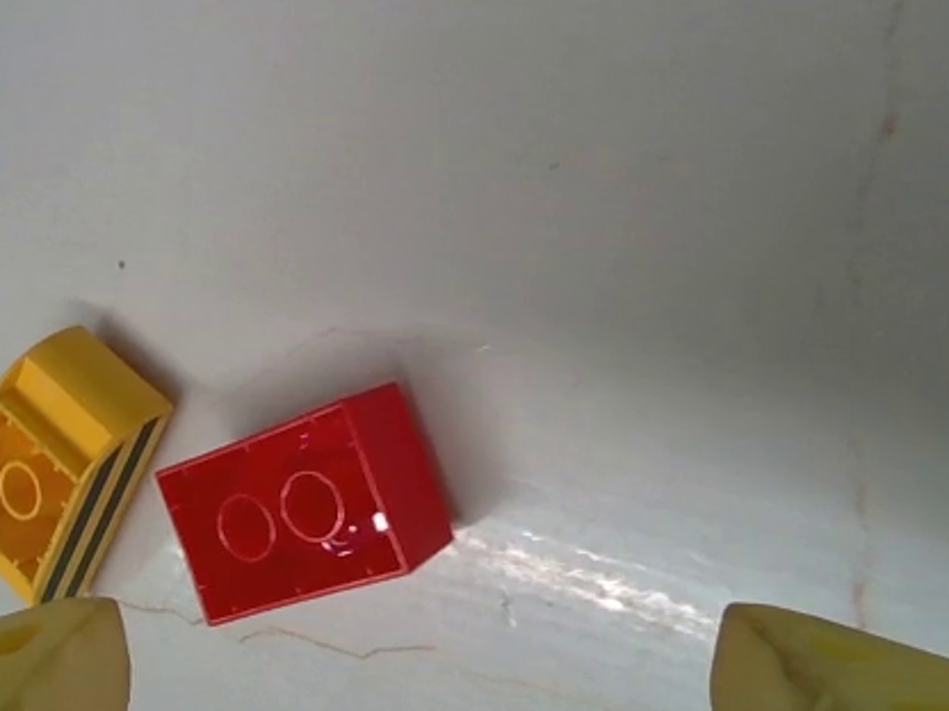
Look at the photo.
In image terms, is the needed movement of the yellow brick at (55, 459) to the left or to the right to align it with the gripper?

right

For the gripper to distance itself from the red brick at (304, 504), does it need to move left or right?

right

